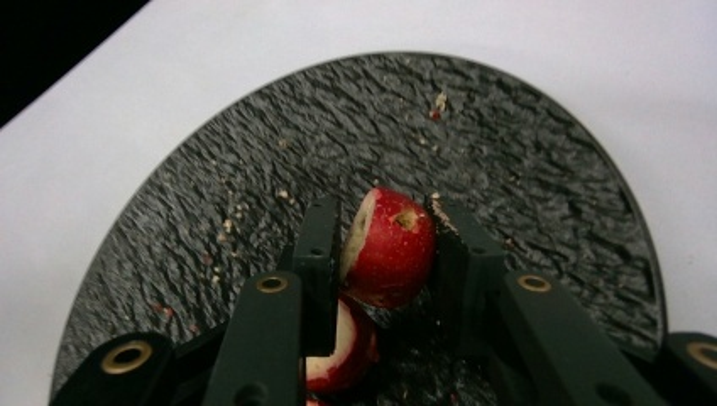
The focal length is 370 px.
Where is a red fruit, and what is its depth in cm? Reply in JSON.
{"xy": [389, 249], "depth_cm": 8.2}
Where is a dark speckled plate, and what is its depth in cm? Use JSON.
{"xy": [337, 131], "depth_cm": 16.9}
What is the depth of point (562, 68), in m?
0.158
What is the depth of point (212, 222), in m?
0.171
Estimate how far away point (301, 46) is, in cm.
24.8
